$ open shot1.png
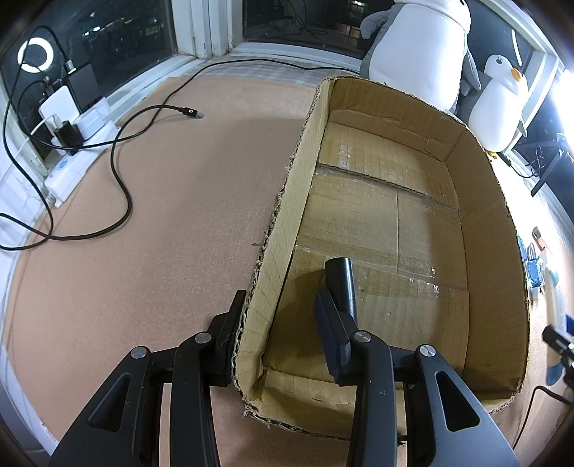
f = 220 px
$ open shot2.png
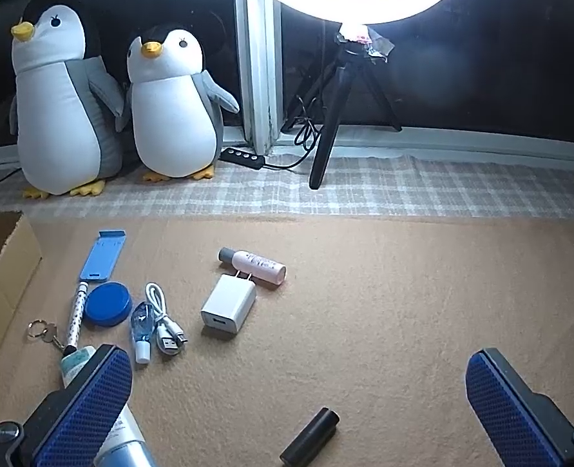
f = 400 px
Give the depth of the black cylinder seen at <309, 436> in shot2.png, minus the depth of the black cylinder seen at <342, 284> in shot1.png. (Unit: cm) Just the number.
13.9

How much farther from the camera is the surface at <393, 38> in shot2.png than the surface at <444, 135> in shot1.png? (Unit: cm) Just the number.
33.8

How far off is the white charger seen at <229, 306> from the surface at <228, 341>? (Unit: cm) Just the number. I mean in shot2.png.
3.1

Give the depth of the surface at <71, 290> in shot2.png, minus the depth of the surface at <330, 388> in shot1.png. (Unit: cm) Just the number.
28.4

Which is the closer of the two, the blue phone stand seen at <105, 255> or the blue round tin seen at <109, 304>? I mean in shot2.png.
blue round tin

